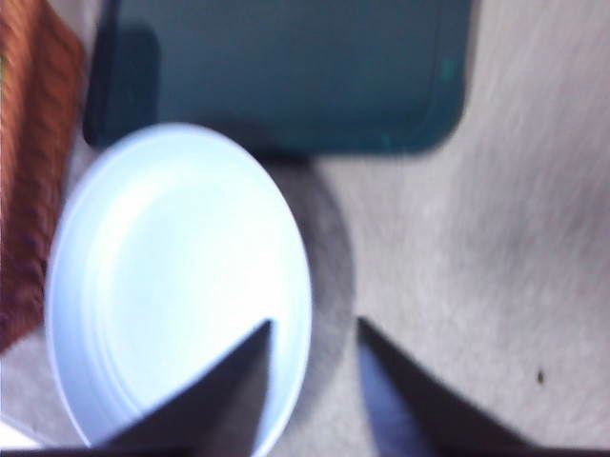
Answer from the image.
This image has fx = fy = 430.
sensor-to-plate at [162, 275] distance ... 268 millimetres
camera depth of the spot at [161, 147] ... 250 millimetres
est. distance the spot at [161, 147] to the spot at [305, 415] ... 167 millimetres
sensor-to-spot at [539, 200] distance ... 175 millimetres
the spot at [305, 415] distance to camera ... 216 millimetres
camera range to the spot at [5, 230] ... 267 millimetres
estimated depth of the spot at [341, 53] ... 221 millimetres
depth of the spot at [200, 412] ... 74 millimetres
